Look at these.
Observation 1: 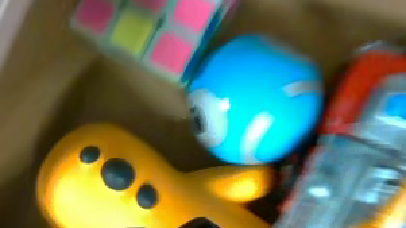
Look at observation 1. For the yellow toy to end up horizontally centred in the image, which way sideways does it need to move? Right
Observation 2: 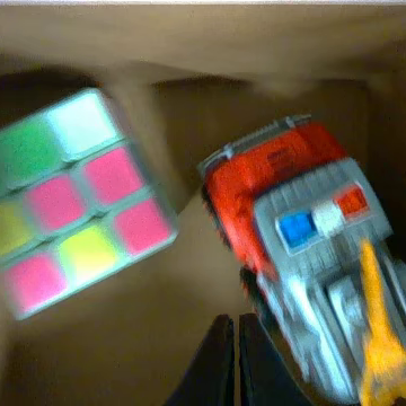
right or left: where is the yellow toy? Right
